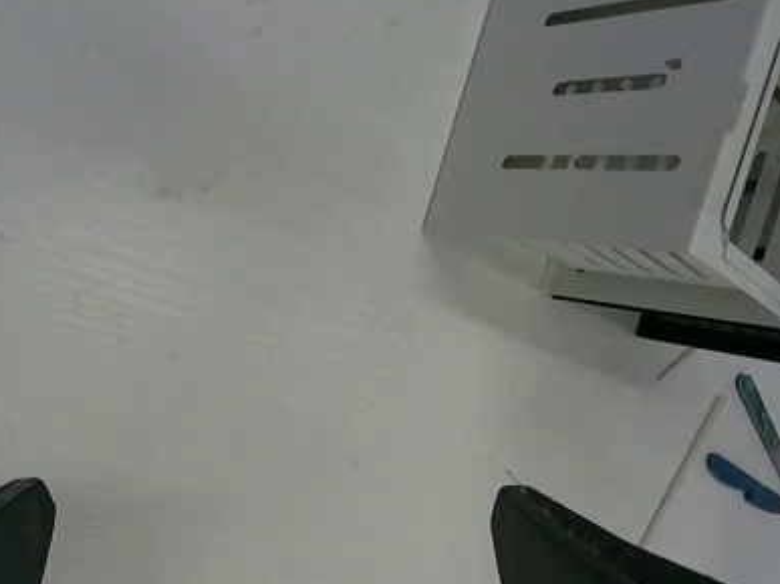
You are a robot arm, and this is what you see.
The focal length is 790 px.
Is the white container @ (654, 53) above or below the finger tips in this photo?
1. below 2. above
2
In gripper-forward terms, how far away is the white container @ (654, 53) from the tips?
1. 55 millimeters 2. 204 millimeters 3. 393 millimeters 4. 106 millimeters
2
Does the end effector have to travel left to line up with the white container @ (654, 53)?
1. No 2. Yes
1
